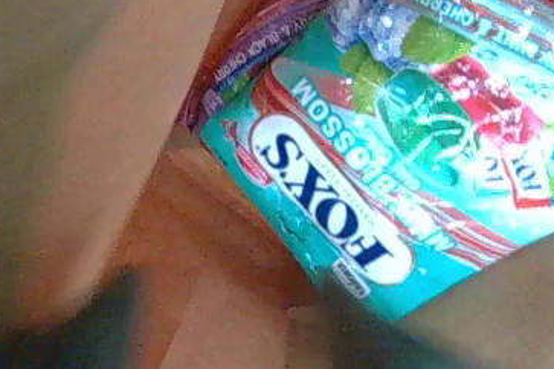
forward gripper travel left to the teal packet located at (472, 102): 0.091 metres
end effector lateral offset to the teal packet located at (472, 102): 0.092 metres to the right
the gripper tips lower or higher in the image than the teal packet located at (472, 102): lower
